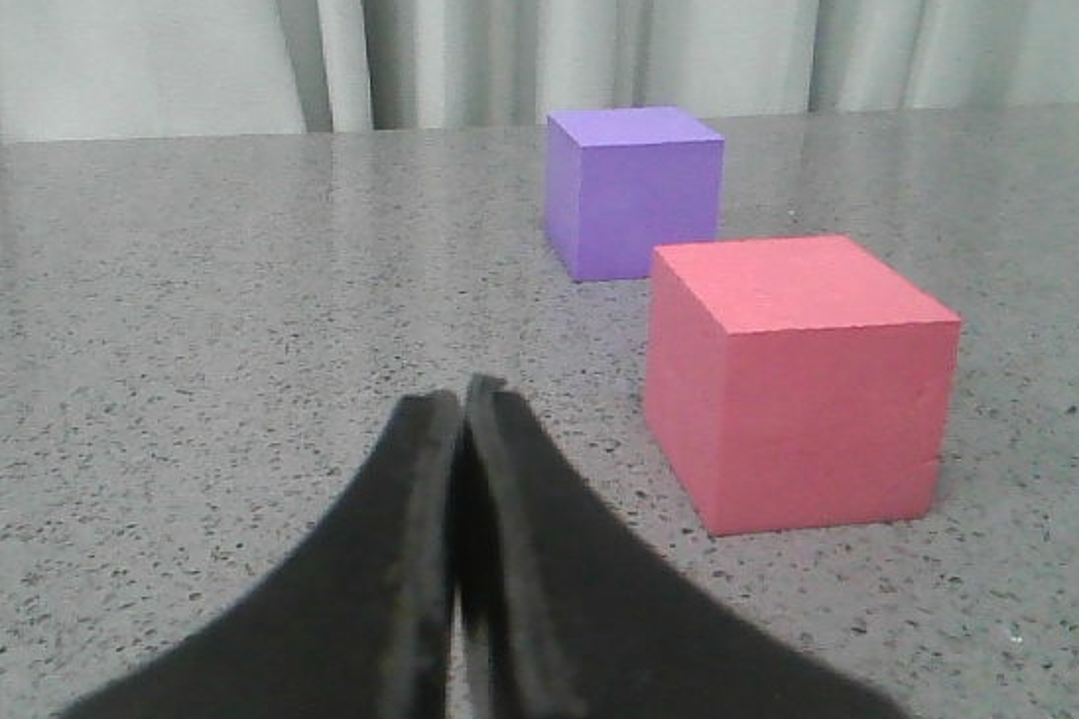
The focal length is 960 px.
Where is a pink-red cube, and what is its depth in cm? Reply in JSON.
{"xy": [800, 369], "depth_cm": 23.7}
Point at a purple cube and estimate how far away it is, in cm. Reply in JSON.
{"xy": [634, 176], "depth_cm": 39.4}
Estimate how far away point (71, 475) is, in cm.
28.1
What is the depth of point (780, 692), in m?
0.060
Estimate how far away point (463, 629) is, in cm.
10.5
